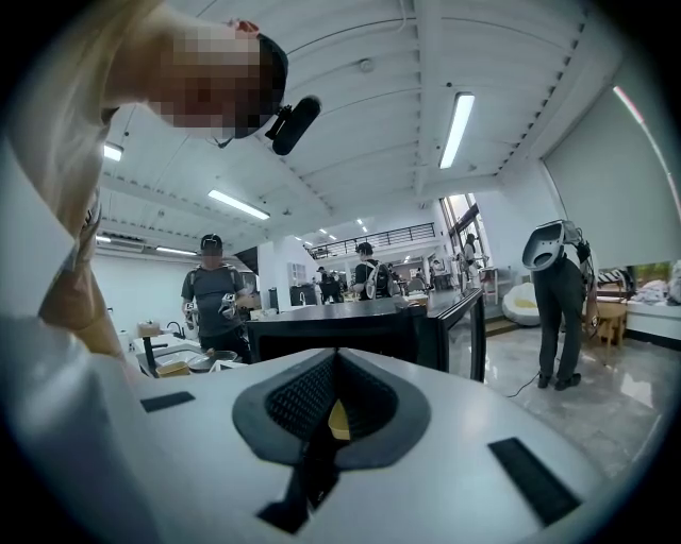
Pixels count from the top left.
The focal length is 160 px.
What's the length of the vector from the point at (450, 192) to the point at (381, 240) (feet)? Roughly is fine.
About 8 feet
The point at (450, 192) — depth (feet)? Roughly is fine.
About 9 feet
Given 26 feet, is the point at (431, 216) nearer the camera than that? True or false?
True
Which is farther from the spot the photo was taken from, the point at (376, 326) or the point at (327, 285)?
The point at (327, 285)
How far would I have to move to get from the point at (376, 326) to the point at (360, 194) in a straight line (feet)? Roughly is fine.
About 11 feet
